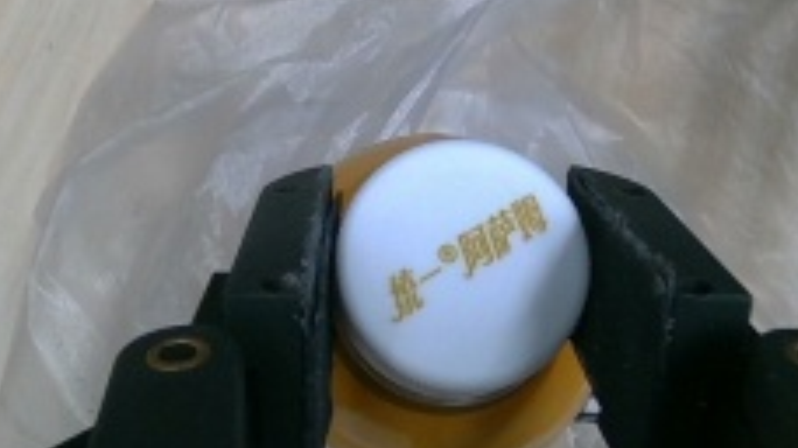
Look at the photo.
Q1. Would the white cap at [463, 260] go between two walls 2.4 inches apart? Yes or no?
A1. Yes

